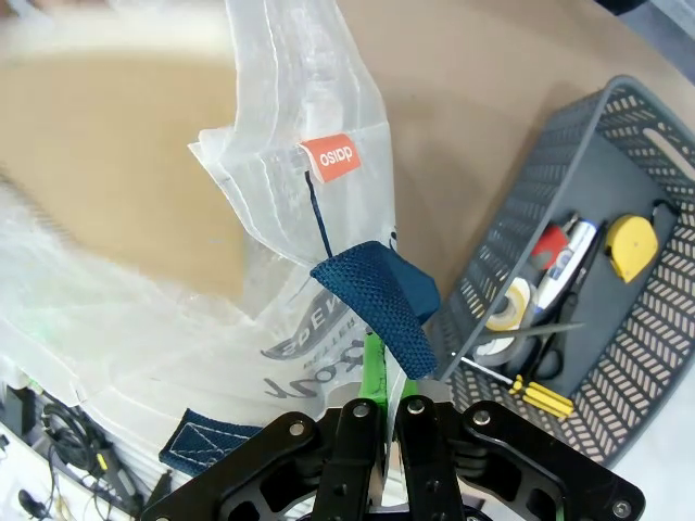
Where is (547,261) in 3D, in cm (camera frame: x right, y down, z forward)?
(19.9, -0.7, 36.0)

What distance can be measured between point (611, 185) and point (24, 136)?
2.325 feet

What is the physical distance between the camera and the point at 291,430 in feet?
0.32

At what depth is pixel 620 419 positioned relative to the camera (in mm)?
301

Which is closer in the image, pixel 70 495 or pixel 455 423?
pixel 455 423

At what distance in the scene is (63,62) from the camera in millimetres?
340

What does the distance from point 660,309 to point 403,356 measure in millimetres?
372

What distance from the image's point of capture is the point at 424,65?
0.33 m

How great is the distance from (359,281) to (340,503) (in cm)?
6.3

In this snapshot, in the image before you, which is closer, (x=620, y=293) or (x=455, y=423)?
(x=455, y=423)

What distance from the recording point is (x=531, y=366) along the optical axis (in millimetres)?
397

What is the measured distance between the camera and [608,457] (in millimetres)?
286

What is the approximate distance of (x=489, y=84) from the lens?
13.19 inches

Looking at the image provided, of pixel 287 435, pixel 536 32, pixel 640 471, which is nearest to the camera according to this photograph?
pixel 287 435

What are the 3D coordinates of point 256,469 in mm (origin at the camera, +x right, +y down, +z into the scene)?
(-22, 48, 84)

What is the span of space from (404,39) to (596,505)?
0.38 meters

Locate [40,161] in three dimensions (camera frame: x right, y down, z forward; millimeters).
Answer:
(-388, -135, 375)

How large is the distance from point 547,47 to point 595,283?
25.8cm

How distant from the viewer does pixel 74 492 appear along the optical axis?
0.55 meters

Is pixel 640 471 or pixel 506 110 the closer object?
pixel 506 110

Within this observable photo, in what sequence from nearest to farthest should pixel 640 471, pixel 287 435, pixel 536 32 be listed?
pixel 287 435
pixel 536 32
pixel 640 471

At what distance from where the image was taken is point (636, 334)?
34.7 cm

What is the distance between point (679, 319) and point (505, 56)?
311 millimetres
